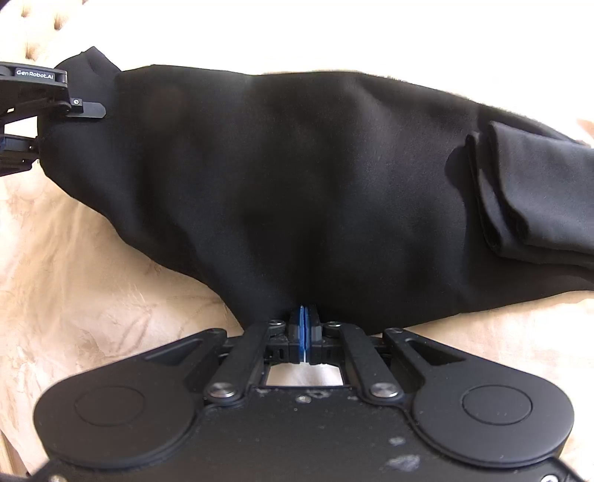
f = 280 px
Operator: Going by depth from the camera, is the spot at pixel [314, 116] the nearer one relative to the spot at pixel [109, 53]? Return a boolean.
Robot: True
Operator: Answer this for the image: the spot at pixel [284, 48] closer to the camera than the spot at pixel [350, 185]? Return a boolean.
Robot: False
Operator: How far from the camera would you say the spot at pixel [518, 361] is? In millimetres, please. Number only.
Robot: 120
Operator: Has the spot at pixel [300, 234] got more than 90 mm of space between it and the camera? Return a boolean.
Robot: True
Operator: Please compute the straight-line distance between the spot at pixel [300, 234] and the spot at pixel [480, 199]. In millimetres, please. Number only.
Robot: 95
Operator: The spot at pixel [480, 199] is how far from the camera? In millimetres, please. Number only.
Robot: 120
